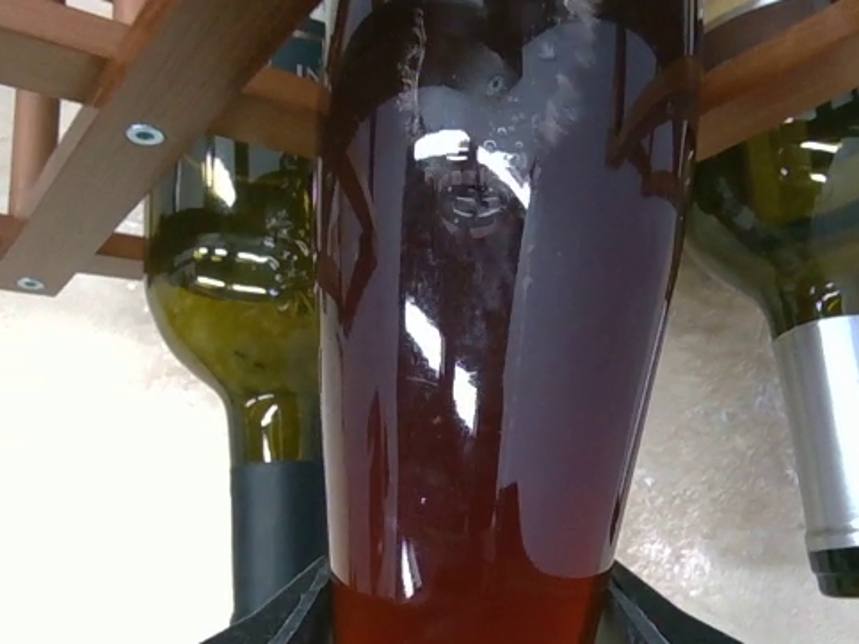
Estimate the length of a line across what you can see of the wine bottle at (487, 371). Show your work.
Actual size: about 5.1 cm
Edge pixels: (323, 364), (650, 378)
Apparent size = sqrt((650 - 323)^2 + (378 - 364)^2) = 327 px
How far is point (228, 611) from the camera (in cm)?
29.3
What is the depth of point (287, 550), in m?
0.21
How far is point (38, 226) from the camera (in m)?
0.20
